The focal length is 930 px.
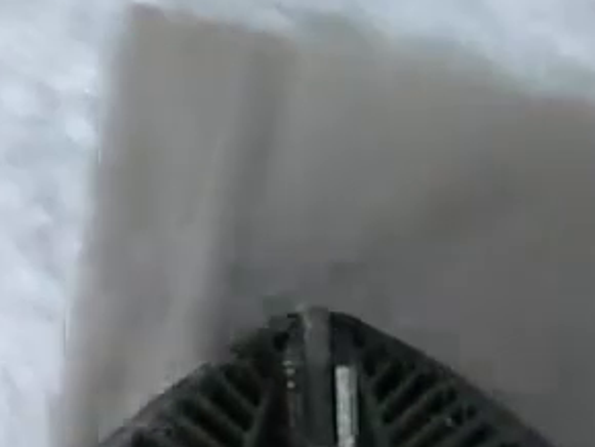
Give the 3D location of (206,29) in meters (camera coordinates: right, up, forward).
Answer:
(-0.013, 0.028, 0.136)

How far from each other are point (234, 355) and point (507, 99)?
58mm

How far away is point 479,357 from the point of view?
0.484 feet

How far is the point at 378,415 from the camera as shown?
0.107m

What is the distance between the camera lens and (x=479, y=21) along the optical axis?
5.49 inches

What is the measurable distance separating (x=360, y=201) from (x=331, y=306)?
0.017 m

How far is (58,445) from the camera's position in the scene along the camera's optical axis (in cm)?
14.6

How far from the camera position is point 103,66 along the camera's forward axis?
13.7cm

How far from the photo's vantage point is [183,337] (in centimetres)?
14.6

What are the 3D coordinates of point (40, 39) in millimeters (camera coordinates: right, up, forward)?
(-37, 26, 137)

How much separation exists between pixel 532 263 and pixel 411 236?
0.79 inches

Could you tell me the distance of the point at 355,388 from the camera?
0.117m

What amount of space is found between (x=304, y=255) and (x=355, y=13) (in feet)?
0.123

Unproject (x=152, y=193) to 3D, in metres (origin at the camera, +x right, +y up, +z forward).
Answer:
(-0.021, 0.004, 0.141)

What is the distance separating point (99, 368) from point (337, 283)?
0.124 feet

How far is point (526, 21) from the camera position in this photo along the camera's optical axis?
5.51 inches

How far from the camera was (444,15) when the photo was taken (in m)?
0.139
